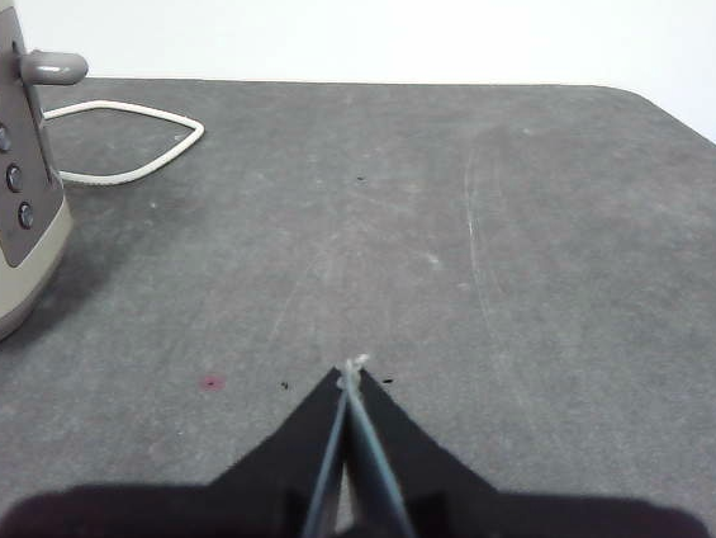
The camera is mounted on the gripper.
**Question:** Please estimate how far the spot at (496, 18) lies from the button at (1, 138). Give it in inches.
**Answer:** Approx. 23 inches.

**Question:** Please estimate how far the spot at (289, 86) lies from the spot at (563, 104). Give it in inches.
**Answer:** Approx. 13 inches.

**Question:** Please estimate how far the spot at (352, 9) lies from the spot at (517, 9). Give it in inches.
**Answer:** Approx. 8 inches.

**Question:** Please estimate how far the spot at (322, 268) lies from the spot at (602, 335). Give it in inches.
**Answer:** Approx. 7 inches.

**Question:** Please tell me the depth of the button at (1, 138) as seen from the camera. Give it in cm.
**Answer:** Approx. 27 centimeters.

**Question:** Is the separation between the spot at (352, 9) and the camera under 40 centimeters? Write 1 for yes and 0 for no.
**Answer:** 0

